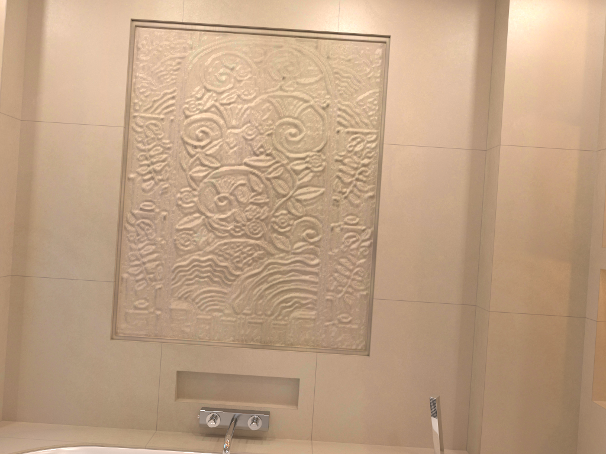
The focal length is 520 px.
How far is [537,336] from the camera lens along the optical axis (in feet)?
6.59

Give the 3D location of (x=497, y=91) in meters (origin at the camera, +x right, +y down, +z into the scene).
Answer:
(0.77, -0.53, 2.07)

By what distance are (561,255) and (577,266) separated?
7 cm

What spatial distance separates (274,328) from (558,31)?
1.61 meters

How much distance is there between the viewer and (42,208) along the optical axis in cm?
216

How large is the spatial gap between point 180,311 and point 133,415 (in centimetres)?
47

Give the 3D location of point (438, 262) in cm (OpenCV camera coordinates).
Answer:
(56, 15, 216)

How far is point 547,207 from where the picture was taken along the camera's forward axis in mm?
2009

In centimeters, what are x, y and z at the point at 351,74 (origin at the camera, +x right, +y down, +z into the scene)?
(20, -63, 218)

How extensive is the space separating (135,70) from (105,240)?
0.72 metres

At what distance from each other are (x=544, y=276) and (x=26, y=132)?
215cm

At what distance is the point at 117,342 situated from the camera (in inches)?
85.0

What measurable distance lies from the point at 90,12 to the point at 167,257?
3.47 ft

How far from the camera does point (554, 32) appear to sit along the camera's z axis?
2.01 m

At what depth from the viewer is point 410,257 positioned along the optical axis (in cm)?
216

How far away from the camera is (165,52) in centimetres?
218

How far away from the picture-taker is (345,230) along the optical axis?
2.18 m

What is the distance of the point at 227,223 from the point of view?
2190 millimetres
